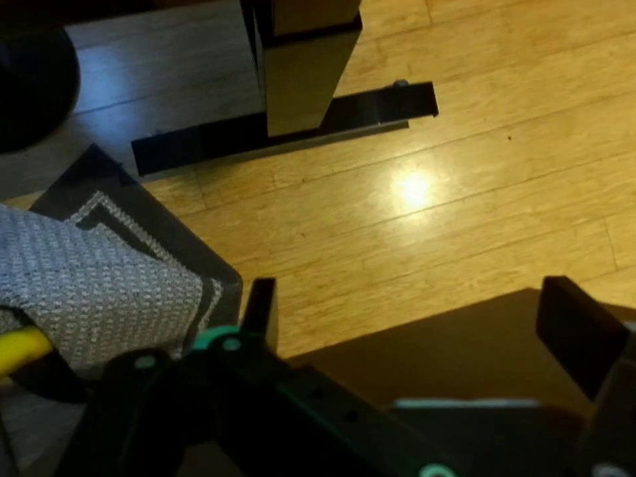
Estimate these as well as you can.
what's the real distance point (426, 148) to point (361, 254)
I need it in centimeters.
30.0 centimeters

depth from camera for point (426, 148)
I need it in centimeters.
117.2 centimeters

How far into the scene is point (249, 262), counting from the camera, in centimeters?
113.5 centimeters

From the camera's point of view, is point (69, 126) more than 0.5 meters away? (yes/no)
yes

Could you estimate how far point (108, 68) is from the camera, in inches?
43.5 inches

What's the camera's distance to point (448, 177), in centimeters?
118.0 centimeters

